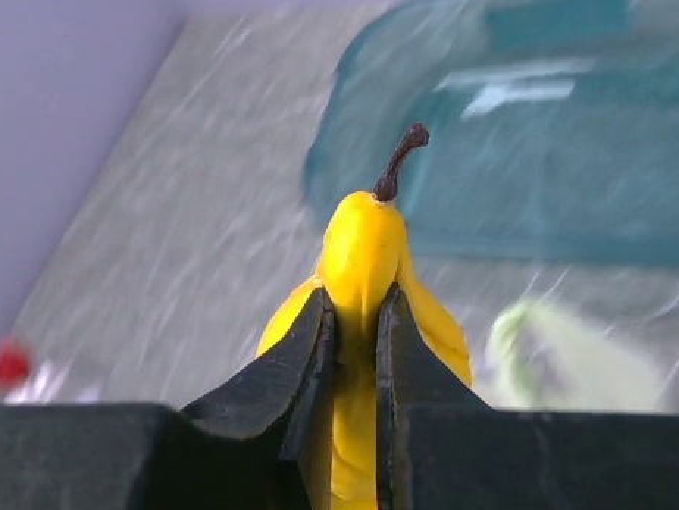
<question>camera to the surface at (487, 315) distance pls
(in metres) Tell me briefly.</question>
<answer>Approximately 0.445 metres.</answer>
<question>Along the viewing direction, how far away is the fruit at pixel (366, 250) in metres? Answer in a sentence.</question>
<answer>The depth is 0.134 metres.</answer>
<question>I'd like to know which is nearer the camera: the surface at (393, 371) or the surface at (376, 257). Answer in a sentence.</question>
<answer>The surface at (393, 371) is in front.</answer>
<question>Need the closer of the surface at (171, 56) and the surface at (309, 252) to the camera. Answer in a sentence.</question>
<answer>The closer one is the surface at (309, 252).</answer>
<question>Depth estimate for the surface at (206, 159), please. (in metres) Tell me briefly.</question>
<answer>Roughly 0.691 metres.</answer>
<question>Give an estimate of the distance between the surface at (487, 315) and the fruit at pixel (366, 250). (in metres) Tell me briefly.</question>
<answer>About 0.332 metres apart.</answer>
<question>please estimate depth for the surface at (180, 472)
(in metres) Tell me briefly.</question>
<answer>Approximately 0.036 metres.</answer>
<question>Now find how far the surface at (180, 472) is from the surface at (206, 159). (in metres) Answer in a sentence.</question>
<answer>It comes to 0.683 metres.</answer>
